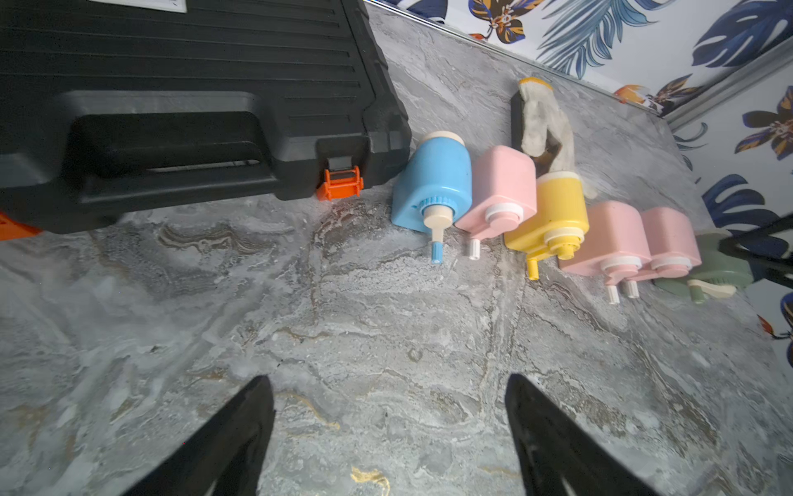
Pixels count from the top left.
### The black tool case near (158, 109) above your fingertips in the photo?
yes

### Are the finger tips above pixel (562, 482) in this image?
yes

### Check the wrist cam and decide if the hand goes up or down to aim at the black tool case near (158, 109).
up

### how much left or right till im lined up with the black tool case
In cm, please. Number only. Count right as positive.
-15.6

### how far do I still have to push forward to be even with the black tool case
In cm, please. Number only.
14.0

